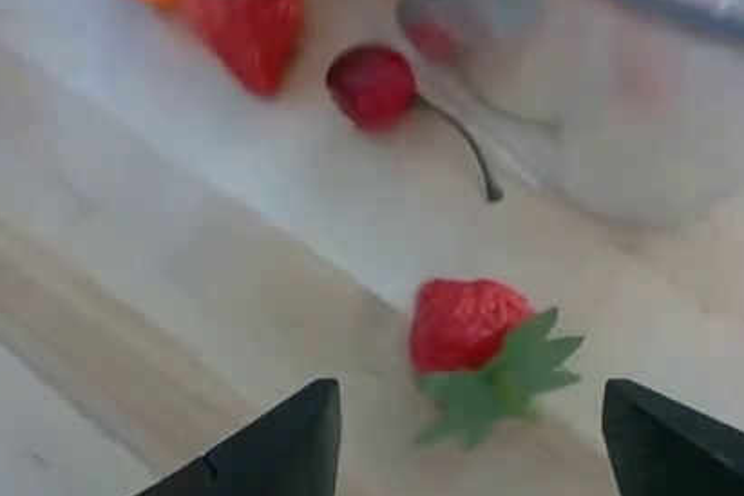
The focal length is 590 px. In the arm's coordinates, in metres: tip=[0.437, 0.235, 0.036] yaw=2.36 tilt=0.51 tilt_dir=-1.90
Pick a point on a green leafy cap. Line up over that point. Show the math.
Green leafy cap: pixel (518, 370)
Where the gripper would land: (507, 394)
Gap right in the picture ≈ 0.003 m
Gap up in the picture ≈ 0.006 m
Picture right, in the arm's axes = (cos(yaw), sin(yaw)) = (cos(2.36), sin(2.36)) = (-0.710, 0.704)
Picture up, in the arm's axes = (-sin(yaw), cos(yaw)) = (-0.704, -0.710)
Move = gap right × picture right + gap up × picture up = 0.003 × (-0.710, 0.704) + 0.006 × (-0.704, -0.710) = (-0.006, -0.002) m
Goal = tip + move = (0.437, 0.235) + (-0.006, -0.002) = (0.431, 0.233) m
Length of the move = √((-0.006)² + (-0.002)²) = 0.006 m
Lined up to begin with (within 0.02 m)? 0.006 < 0.02, so yes
